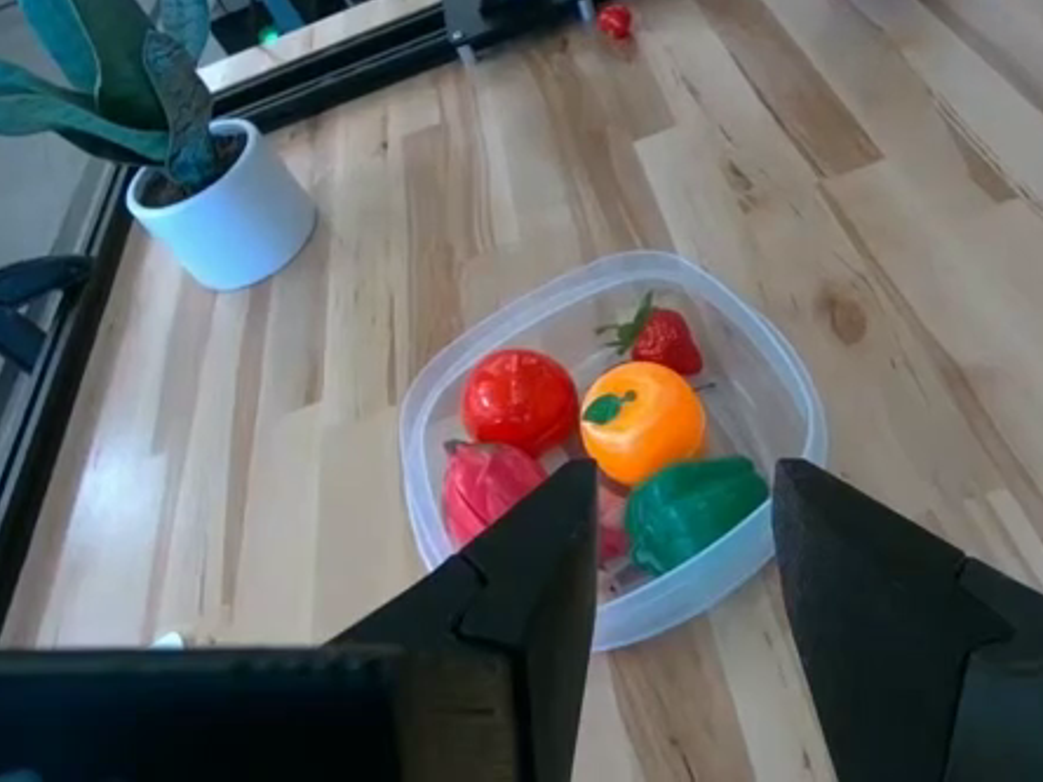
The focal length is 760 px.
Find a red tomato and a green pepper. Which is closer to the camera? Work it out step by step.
Red tomato: pixel (520, 395), depth ≈ 33.7 cm
Green pepper: pixel (694, 508), depth ≈ 28.2 cm
Comparison: 28.2 < 33.7
Answer: green pepper
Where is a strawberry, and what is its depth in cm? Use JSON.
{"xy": [663, 339], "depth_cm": 35.0}
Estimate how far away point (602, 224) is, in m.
0.468
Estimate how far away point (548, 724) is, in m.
0.072
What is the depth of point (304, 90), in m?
0.659
